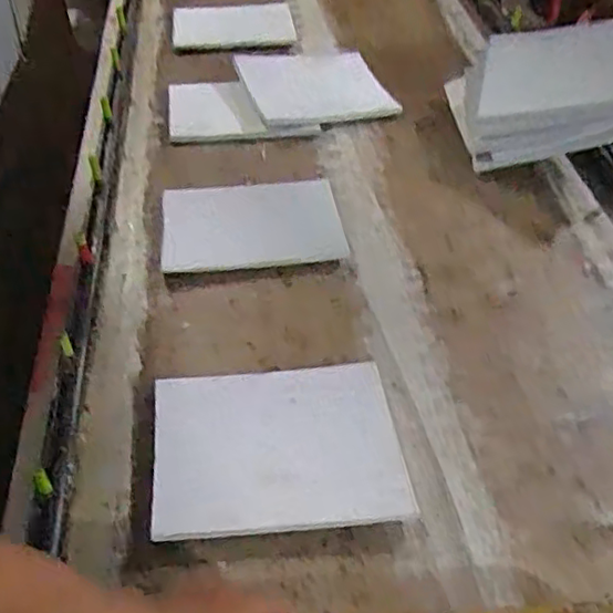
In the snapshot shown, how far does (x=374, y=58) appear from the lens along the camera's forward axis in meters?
1.56

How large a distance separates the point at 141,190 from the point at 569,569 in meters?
0.77

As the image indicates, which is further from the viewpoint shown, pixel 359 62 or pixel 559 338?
pixel 359 62

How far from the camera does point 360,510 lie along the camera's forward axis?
28.06 inches

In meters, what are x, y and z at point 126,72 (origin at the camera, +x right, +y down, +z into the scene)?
(-0.318, -0.414, 1.197)

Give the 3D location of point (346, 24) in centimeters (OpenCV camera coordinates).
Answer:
(8.6, -60.9, 148.7)

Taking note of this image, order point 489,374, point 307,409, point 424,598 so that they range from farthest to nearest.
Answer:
point 489,374, point 307,409, point 424,598

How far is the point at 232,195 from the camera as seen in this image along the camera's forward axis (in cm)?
103.6

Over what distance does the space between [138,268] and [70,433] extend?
0.28 metres

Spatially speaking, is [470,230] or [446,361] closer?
[446,361]

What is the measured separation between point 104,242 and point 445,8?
0.90m

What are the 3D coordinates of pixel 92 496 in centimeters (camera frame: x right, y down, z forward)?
(-22.6, 20.0, 71.8)

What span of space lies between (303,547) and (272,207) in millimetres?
514

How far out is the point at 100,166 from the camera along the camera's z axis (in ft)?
3.54

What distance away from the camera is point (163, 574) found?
0.66 meters

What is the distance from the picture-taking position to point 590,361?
89.6 cm

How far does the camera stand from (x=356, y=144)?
1154 mm

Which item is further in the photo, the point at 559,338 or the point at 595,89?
the point at 595,89

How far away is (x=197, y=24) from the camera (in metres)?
1.35

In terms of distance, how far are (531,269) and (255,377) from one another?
0.45 meters

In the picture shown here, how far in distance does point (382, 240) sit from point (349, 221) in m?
0.06

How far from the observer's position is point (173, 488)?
0.73 meters

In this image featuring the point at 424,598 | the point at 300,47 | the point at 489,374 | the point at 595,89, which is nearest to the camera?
the point at 424,598
